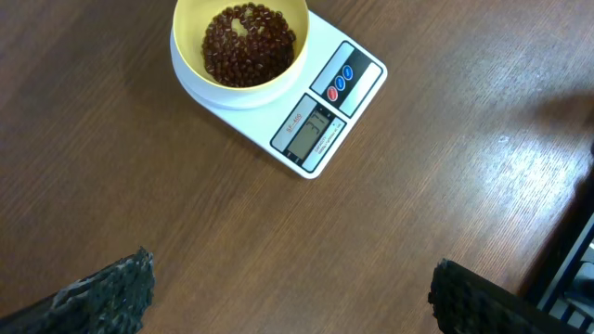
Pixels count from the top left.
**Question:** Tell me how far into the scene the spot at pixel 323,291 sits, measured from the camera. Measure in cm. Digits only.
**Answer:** 32.2

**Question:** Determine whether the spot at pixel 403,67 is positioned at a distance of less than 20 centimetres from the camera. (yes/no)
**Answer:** No.

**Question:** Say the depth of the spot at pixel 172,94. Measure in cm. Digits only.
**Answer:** 34.2

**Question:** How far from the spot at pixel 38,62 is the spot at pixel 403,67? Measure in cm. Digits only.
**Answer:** 42.1

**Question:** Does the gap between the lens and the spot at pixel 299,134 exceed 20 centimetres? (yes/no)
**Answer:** Yes.

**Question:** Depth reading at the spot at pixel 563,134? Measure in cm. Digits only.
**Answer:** 34.0

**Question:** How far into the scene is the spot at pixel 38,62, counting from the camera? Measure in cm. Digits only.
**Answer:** 34.4

